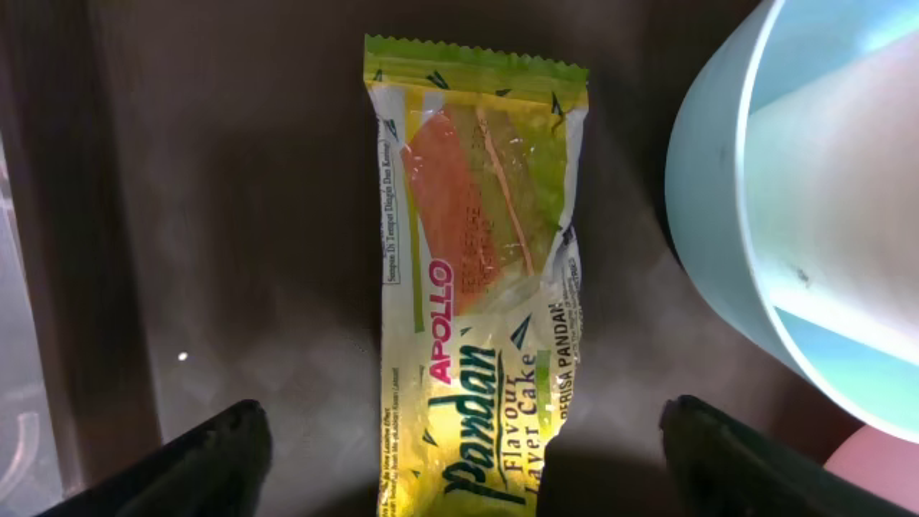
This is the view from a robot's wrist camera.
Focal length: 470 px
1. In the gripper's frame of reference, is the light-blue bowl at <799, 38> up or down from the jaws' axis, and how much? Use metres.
0.071 metres up
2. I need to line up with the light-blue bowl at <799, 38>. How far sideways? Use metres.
0.097 metres right
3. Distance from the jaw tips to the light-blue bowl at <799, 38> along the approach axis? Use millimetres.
about 76 millimetres
